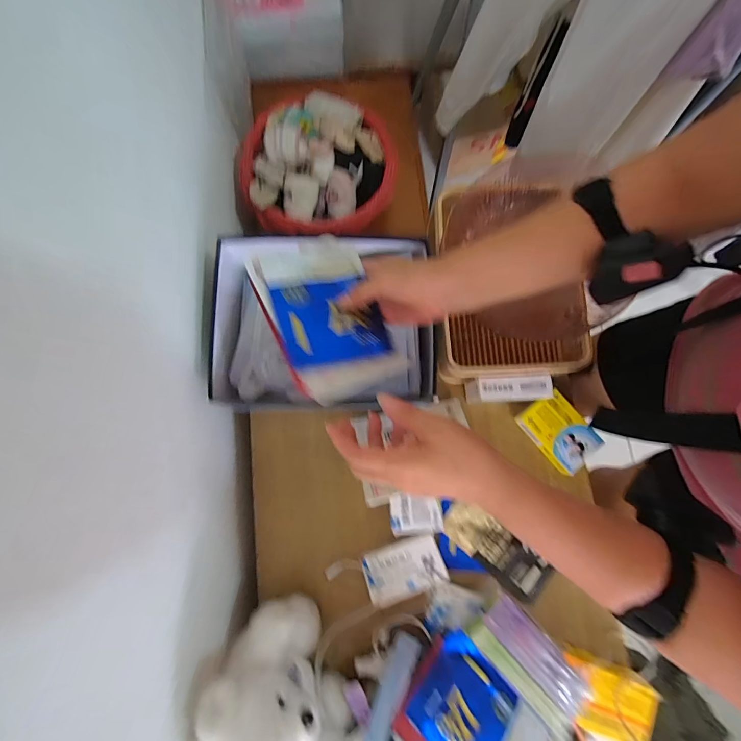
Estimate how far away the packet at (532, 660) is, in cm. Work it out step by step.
Endpoints: (492, 605), (581, 703)
Actual span ≈ 17.0 cm
Span in the image = sqrt((581 - 492)^2 + (703 - 605)^2) = 132 px
Focal length ≈ 370 px
Distance = focal length * actual span / span in the image = 370 * 17.0 / 132 = 47.7 cm
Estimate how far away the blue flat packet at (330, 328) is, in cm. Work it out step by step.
Endpoints: (278, 329), (381, 314)
Actual span ≈ 11.0 cm
Span in the image = sqrt((381 - 278)^2 + (329 - 314)^2) = 104 px
Distance = focal length * actual span / span in the image = 370 * 11.0 / 104 = 39.1 cm
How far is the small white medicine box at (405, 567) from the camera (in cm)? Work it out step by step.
Endpoints: (366, 586), (442, 556)
Actual span ≈ 11.3 cm
Span in the image = sqrt((442 - 366)^2 + (586 - 556)^2) = 82 px
Distance = focal length * actual span / span in the image = 370 * 11.3 / 82 = 51.0 cm
